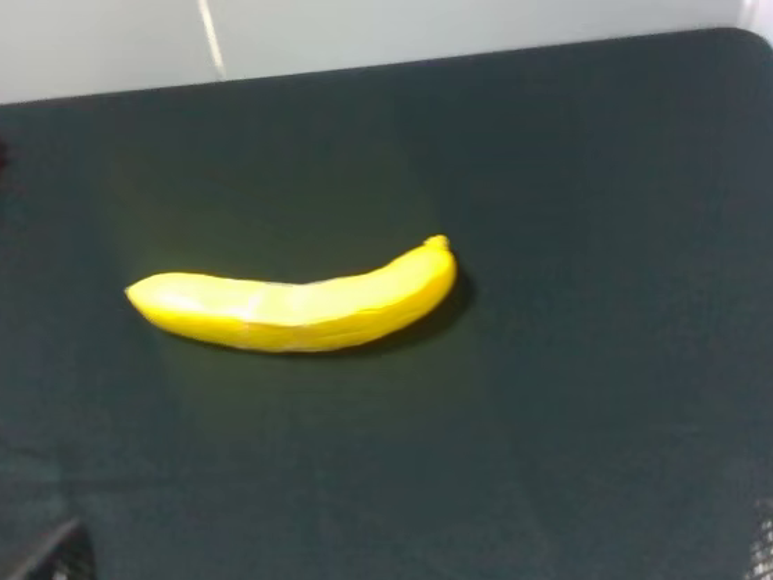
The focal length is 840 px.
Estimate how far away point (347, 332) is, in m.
0.456
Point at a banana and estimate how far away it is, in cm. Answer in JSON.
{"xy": [328, 315], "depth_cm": 45.0}
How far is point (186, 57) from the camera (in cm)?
65.3
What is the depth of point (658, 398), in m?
0.448
